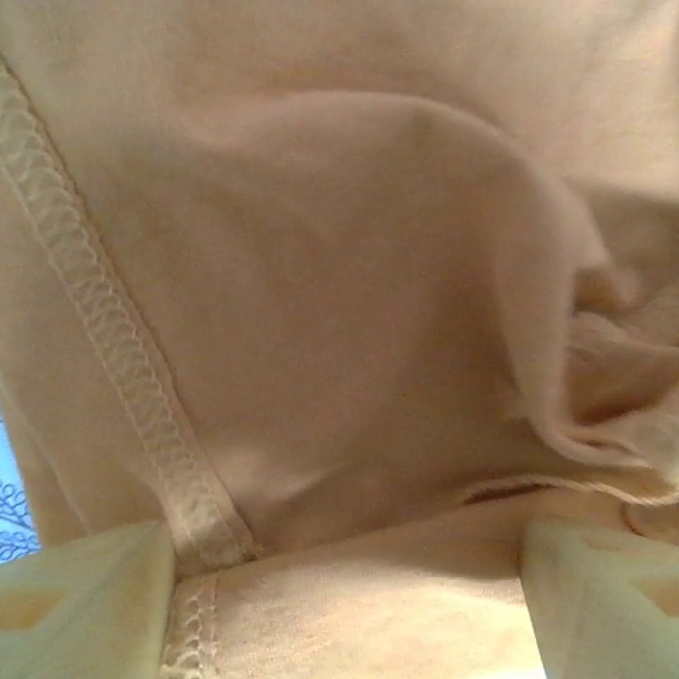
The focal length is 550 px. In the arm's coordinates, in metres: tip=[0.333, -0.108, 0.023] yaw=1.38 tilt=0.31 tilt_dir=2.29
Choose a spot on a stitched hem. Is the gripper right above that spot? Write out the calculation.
Stitched hem: pixel (16, 135)
Spot straight below the gripper: (347, 542)
Gap right in the image ≈ -0.044 m
Gap up in the image ≈ 0.067 m
Image right, in the arm's axes = (cos(yaw), sin(yaw)) = (cos(1.38), sin(1.38)) = (0.190, 0.982)
Image up, in the arm's axes = (-sin(yaw), cos(yaw)) = (-0.982, 0.190)
Move = gap right × image right + gap up × image up = -0.044 × (0.190, 0.982) + 0.067 × (-0.982, 0.190) = (-0.074, -0.030) m
New position = tip + move = (0.333, -0.108) + (-0.074, -0.030) = (0.259, -0.138) m
Length of the move = √((-0.074)² + (-0.030)²) = 0.080 m
Lined up (within 0.02 m)? 0.080 ≥ 0.02, so no
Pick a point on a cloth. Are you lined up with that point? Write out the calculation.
Cloth: pixel (355, 269)
Spot straight below the gripper: (347, 542)
Gap right in the image ≈ 0.003 m
Gap up in the image ≈ 0.046 m
Image right, in the arm's axes = (cos(yaw), sin(yaw)) = (cos(1.38), sin(1.38)) = (0.190, 0.982)
Image up, in the arm's axes = (-sin(yaw), cos(yaw)) = (-0.982, 0.190)
Move = gap right × image right + gap up × image up = 0.003 × (0.190, 0.982) + 0.046 × (-0.982, 0.190) = (-0.045, 0.012) m
New position = tip + move = (0.333, -0.108) + (-0.045, 0.012) = (0.288, -0.096) m
Length of the move = √((-0.045)² + 0.012²) = 0.047 m
Lined up (within 0.02 m)? 0.047 ≥ 0.02, so no
